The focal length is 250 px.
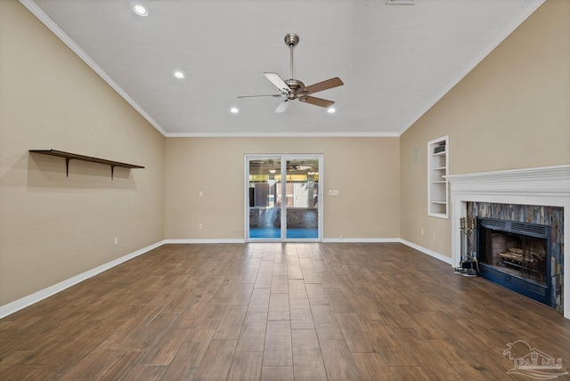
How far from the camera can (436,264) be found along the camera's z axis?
160 inches

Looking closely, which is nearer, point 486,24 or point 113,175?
point 486,24

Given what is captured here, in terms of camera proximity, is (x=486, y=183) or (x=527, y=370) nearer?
(x=527, y=370)

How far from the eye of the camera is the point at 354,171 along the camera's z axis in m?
5.93

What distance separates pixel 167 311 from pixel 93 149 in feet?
8.65

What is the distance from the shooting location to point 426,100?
451 cm

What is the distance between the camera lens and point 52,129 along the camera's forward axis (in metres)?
2.97

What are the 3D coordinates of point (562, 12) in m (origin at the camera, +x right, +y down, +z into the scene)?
(2.68, -1.72, 2.44)

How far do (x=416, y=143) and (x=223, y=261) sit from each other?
14.6 feet

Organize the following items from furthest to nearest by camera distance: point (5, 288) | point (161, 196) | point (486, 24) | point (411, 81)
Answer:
point (161, 196) > point (411, 81) > point (486, 24) > point (5, 288)

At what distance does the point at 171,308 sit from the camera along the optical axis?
258 centimetres

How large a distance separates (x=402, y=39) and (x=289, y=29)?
1.41 m

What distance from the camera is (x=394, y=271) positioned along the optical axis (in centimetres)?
378

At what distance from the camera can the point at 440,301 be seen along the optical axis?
2.72 meters

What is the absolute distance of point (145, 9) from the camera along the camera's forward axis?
2.74 metres

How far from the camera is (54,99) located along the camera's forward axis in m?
3.01

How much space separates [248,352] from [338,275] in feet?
6.63

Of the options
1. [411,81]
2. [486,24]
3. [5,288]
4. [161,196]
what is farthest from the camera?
[161,196]

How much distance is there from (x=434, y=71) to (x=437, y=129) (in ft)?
3.62

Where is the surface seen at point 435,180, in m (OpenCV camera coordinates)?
(2.80, -0.19, 4.72)

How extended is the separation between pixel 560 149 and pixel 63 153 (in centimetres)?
518

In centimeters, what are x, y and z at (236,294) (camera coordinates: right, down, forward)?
(-57, 121, 295)

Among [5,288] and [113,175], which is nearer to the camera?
[5,288]
